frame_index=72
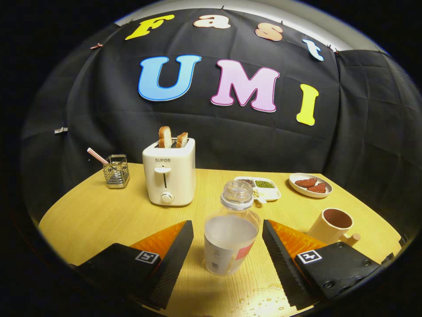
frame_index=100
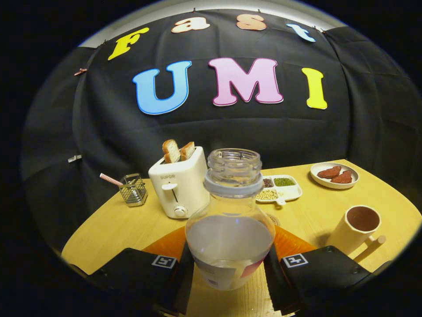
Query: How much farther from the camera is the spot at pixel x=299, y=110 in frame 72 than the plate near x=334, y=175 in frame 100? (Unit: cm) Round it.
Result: 31 cm
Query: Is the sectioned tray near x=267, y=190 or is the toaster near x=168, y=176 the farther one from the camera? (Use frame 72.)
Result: the sectioned tray
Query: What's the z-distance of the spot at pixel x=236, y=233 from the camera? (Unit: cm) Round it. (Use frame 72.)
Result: 12 cm
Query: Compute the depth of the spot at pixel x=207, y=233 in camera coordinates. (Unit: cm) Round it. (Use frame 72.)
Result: 13 cm
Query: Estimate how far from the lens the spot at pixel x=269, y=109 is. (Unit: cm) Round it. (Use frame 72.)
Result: 68 cm
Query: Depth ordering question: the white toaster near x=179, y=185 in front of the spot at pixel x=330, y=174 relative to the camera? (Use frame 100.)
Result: yep
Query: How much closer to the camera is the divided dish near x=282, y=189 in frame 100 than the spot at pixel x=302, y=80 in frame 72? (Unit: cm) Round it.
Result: 25 cm
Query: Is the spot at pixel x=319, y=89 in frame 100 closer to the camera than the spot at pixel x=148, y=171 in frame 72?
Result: nope
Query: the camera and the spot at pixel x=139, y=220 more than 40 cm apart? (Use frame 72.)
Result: nope
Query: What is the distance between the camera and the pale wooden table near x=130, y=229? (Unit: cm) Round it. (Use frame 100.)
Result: 30 cm
